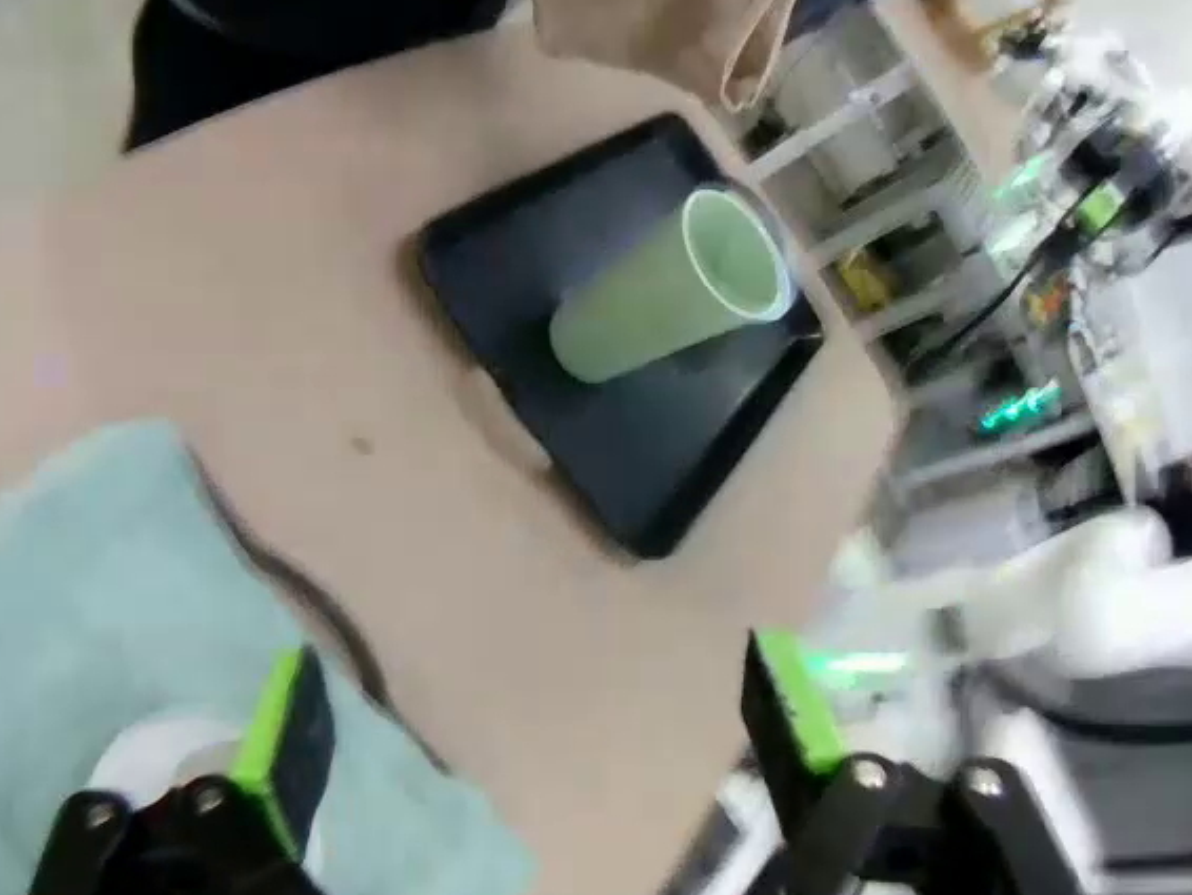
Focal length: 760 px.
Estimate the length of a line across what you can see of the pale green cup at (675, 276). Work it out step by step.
Actual span ≈ 16.9 cm
Endpoints: (552, 321), (778, 240)
Apparent span = √((778 − 552)² + (321 − 240)²) = 240 px
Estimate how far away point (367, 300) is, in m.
0.478
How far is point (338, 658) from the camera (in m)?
0.397
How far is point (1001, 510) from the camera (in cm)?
206.9
